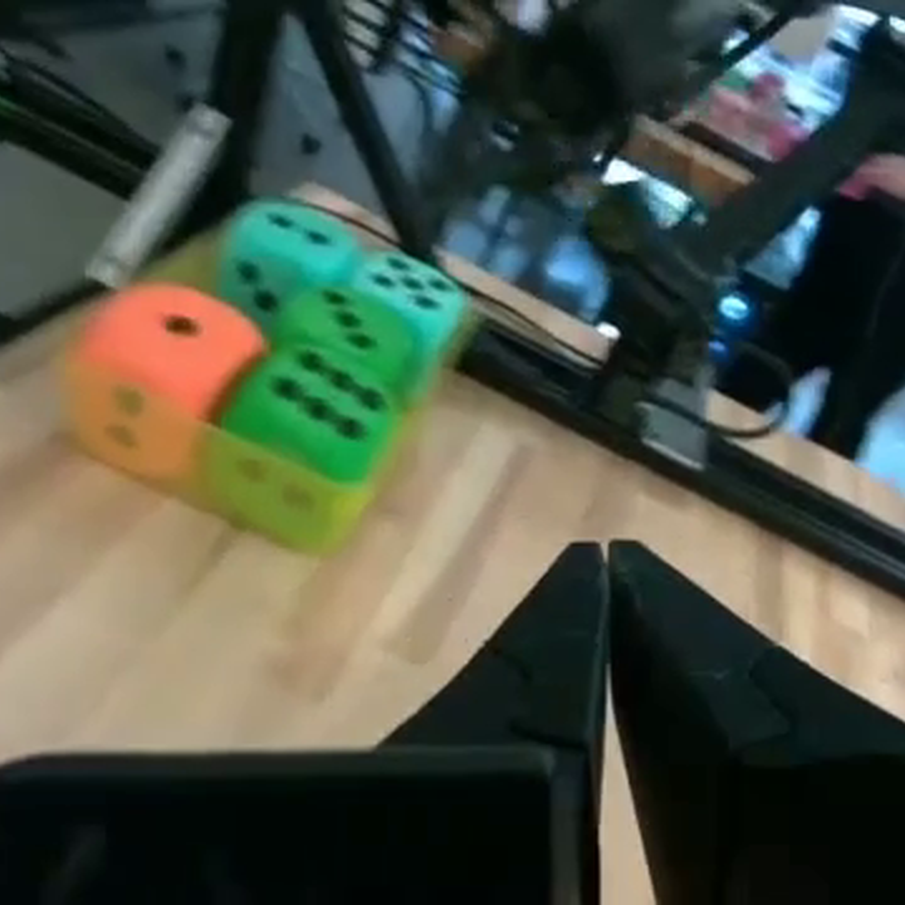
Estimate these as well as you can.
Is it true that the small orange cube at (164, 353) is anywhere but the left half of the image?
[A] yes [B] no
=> [B] no
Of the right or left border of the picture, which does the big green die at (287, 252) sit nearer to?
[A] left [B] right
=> [A] left
